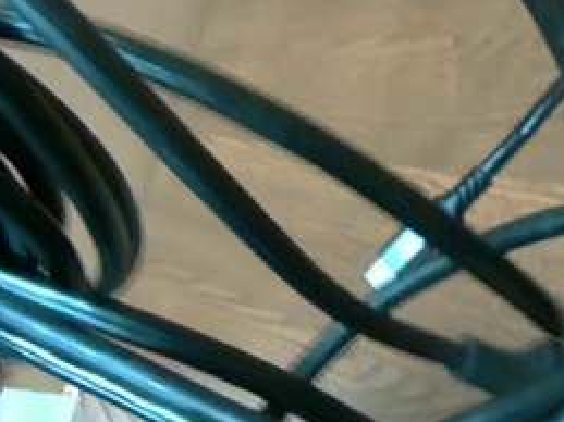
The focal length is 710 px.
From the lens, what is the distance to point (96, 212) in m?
0.104

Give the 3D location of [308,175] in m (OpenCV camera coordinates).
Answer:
(0.028, -0.036, 0.709)

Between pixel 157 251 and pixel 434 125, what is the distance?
44.3 centimetres

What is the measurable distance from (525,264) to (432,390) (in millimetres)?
118

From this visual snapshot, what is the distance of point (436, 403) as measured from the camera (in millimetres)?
511

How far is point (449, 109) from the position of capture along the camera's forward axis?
0.582 meters

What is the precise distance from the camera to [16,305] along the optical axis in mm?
102

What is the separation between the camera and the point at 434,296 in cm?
54.0

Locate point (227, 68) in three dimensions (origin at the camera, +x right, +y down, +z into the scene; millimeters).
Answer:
(-65, -179, 900)

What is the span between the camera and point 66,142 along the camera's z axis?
3.78 inches

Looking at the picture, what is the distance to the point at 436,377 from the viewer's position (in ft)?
1.695

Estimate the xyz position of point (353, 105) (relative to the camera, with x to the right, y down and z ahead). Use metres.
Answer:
(0.072, -0.103, 0.684)

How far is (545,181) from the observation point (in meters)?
0.489

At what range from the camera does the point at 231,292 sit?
0.756m
